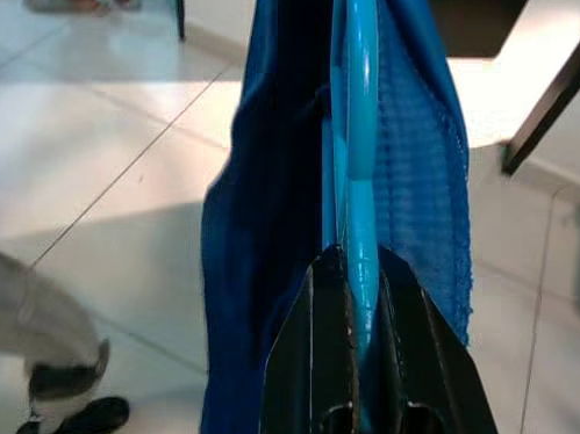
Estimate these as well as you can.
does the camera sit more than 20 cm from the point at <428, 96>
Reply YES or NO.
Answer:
NO.
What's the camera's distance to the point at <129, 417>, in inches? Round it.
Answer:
Roughly 34 in.
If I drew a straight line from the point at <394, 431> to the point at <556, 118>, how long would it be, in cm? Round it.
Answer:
Roughly 121 cm.
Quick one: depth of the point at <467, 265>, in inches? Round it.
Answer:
Roughly 6 in.
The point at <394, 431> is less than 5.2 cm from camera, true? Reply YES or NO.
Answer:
NO.
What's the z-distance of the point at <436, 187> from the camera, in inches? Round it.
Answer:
Roughly 5 in.
